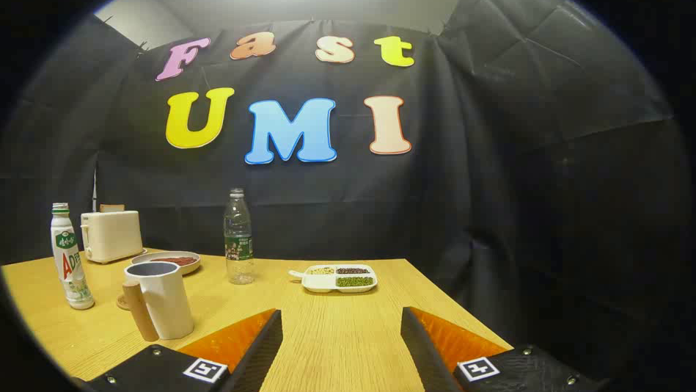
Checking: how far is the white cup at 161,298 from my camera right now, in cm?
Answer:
around 19.3 centimetres
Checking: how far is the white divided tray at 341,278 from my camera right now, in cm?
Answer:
around 44.2 centimetres
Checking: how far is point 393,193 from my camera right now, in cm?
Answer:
around 90.1 centimetres
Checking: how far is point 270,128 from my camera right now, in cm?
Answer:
around 87.4 centimetres
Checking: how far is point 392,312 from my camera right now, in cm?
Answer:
around 32.1 centimetres
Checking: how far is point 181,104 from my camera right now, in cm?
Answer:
around 80.7 centimetres
